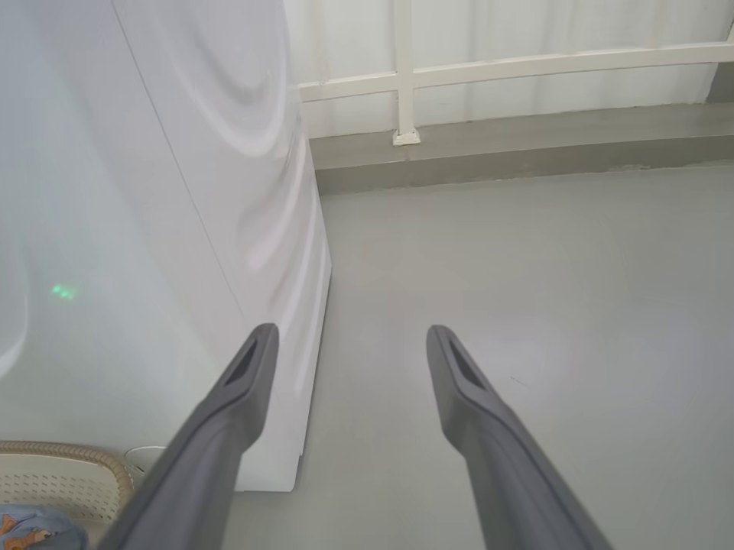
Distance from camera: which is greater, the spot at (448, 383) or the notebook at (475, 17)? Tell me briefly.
I'd need a view that shows the notebook, and this one doesn't.
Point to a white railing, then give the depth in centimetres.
(540, 60), 98.0 cm
